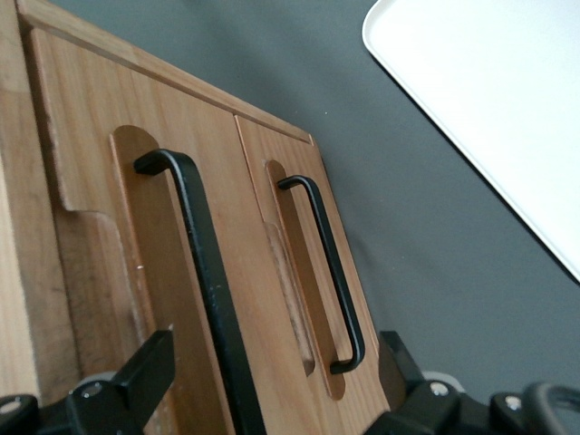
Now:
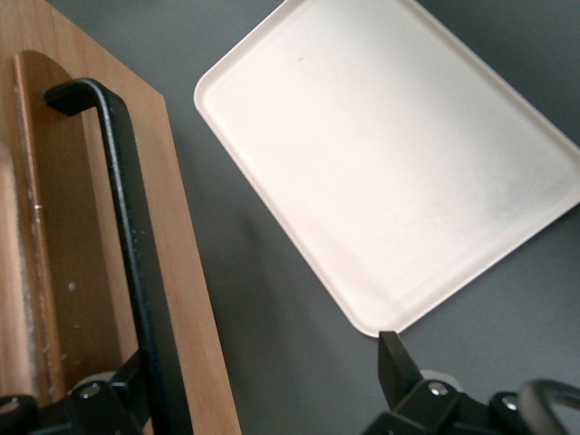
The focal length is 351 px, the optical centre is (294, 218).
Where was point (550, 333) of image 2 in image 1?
out of view
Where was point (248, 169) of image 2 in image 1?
[432, 109]
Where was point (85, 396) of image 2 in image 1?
on the gripper
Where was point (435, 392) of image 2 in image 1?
on the gripper
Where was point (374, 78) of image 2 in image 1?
out of view
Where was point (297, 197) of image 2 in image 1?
[497, 137]
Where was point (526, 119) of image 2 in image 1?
out of view
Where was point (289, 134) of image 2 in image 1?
[485, 63]
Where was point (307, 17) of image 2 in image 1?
out of view
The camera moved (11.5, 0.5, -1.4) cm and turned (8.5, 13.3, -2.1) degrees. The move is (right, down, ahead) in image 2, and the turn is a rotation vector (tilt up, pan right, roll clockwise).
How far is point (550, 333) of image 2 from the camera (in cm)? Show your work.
Match in image 1: out of view, so can't triangulate
Estimated depth ≈ 32.7 cm
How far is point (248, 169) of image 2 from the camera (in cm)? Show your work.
Match in image 1: (432, 109)
Lens distortion: small
With the camera's turn undone = (432, 109) rotated by (-8.5, -13.3, 2.1) degrees = (344, 172)
Parallax in x = 344 − 248 = 96 px
Pixels from centre = 344 − 294 = 50 px
Depth = (focal length × move right − pixels from centre × move ahead) / parallax = (351 × 11.5 − 50 × (-1.4)) / 96 = (4036.5 − (-70)) / 96 = 4106.5 / 96 = 42.8 cm
